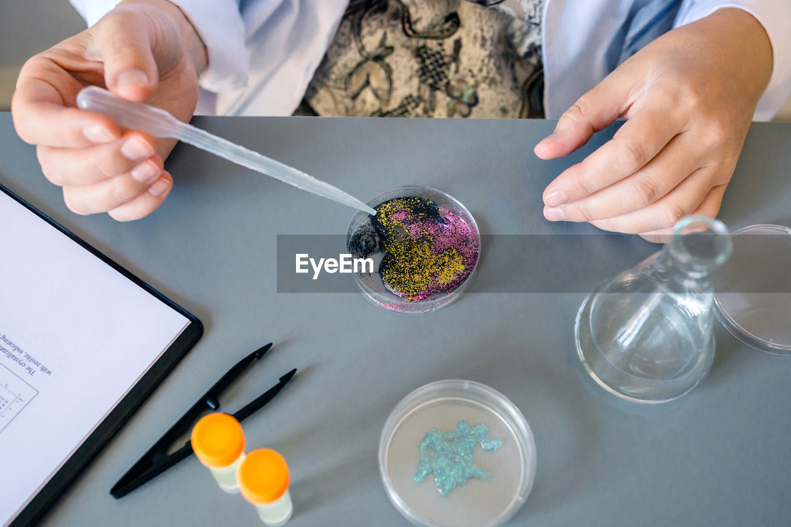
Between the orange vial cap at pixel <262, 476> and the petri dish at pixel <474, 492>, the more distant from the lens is the petri dish.
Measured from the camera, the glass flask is 32.7 centimetres away.
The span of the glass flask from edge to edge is 7.3 centimetres.
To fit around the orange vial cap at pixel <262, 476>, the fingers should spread 2.4 centimetres.
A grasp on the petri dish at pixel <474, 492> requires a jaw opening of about 8.5 centimetres.
